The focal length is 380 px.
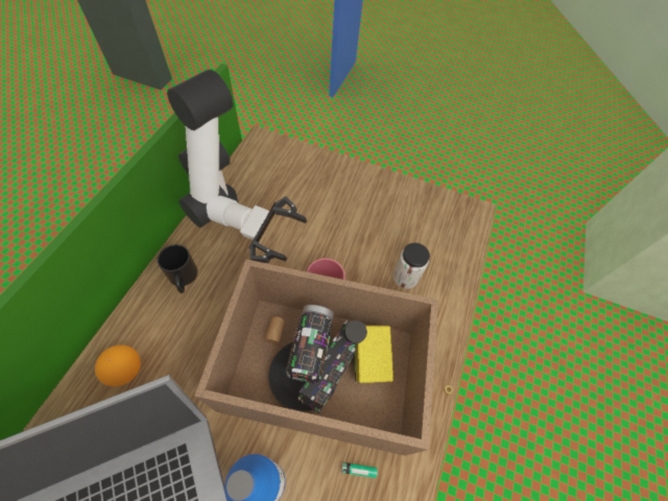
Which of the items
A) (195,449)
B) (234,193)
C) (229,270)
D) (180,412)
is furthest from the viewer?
(234,193)

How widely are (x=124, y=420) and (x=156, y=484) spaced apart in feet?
0.55

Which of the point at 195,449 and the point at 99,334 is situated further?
the point at 99,334

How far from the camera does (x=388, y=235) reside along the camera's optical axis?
100.1 centimetres

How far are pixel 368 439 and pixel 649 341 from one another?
1.73m

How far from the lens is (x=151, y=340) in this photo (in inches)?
32.33

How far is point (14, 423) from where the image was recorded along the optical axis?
0.78 metres

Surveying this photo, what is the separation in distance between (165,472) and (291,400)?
0.832ft

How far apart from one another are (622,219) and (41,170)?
286.5cm

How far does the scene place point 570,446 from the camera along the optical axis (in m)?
1.46

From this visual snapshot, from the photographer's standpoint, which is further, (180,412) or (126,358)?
(126,358)

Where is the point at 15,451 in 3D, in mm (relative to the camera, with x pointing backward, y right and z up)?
(-535, -449, -283)

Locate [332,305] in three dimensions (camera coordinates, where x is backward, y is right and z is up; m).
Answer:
(-0.819, -0.003, -0.118)

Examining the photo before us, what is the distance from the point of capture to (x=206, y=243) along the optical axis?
3.131 feet

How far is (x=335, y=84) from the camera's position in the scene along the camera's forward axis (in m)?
2.38

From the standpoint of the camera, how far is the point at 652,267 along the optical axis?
153.7cm

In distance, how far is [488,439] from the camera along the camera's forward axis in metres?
1.46
